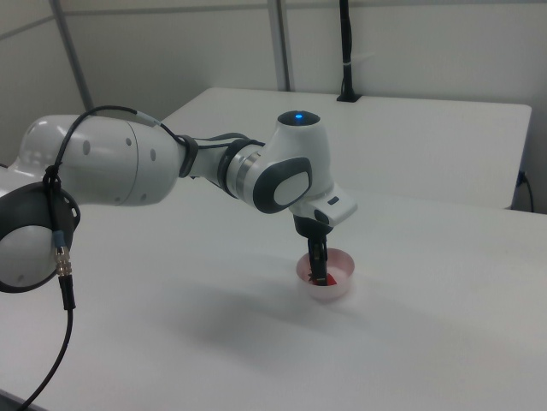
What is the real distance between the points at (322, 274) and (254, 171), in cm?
27.4
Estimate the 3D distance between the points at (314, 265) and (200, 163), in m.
0.279
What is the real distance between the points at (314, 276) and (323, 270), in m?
0.025
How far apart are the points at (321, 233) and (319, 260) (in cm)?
4.9
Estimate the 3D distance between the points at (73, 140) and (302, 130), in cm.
35.5
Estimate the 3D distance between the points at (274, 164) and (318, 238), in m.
0.207
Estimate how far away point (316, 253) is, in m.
0.940
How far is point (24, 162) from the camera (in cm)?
58.1
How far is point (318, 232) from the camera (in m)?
0.934
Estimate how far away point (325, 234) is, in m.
0.941
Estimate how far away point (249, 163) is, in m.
0.808
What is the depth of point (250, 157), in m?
0.814
